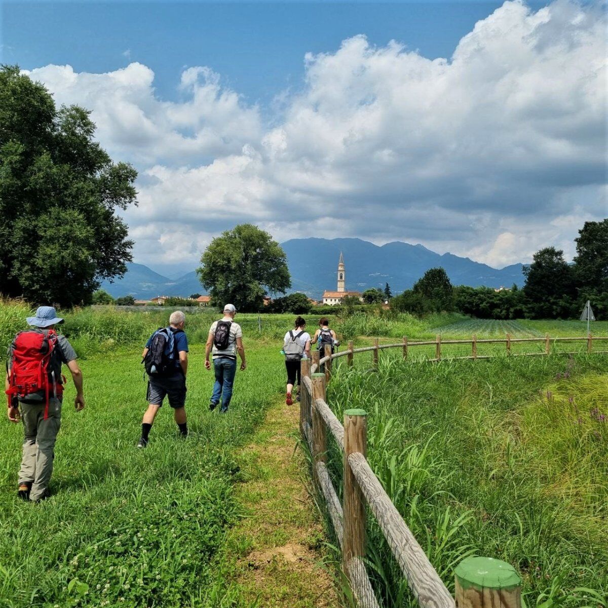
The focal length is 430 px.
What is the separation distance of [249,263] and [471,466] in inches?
2579

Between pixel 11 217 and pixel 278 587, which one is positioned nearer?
pixel 278 587

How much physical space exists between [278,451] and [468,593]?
493cm

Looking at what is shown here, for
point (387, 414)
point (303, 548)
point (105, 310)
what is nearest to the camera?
point (303, 548)

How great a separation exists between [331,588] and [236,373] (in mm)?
8995

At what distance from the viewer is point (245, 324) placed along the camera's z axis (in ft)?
104

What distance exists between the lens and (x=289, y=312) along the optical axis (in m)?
67.6

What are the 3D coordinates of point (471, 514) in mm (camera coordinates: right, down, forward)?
(1365, 1711, 3531)

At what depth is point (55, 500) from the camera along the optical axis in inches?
157

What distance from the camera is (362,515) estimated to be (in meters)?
2.62

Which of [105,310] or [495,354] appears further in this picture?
[105,310]

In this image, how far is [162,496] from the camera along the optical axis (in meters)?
3.94

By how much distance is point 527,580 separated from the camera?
3123 mm

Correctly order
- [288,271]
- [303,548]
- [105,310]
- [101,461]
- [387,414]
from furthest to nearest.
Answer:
[288,271] > [105,310] > [387,414] > [101,461] > [303,548]

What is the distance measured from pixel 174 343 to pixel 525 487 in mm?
4463

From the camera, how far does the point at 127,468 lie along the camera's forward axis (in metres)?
4.63

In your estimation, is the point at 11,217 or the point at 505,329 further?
the point at 505,329

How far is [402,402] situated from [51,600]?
237 inches

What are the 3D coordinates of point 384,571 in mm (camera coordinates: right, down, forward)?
(501, 1660, 2686)

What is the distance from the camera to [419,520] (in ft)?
10.5

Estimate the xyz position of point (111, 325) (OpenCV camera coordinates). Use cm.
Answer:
(-830, 93, 1866)

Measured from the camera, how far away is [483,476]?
5.12m

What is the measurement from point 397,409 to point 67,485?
4725 millimetres
